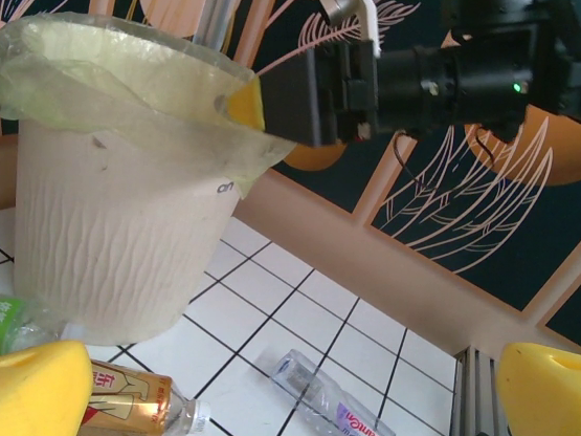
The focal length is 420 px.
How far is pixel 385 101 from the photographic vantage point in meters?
0.279

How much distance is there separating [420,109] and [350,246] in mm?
569

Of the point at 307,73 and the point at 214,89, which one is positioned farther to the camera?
the point at 214,89

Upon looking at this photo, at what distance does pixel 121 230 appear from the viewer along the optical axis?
392 mm

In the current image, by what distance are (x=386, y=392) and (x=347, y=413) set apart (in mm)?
151

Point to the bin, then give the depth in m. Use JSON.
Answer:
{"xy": [112, 230], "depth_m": 0.391}

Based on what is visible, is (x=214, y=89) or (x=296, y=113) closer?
(x=296, y=113)

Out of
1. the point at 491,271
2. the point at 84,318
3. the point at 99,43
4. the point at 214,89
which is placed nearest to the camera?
the point at 84,318

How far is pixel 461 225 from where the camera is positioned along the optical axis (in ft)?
2.431

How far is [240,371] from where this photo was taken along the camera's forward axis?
527 millimetres

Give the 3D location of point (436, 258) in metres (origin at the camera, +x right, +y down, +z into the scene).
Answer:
(0.272, 0.075, 0.775)

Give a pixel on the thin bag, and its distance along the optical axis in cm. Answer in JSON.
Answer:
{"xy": [112, 51], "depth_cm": 50.7}

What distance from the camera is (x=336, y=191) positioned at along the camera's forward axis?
0.816 metres

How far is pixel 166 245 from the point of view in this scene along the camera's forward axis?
1.382 ft

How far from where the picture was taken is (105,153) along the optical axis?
34.7 centimetres

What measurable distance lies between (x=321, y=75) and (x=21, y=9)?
44.9 centimetres

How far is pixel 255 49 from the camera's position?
0.795 m

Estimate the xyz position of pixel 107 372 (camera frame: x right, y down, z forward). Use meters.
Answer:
(-0.169, 0.143, 0.382)

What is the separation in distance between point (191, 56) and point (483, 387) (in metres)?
0.694
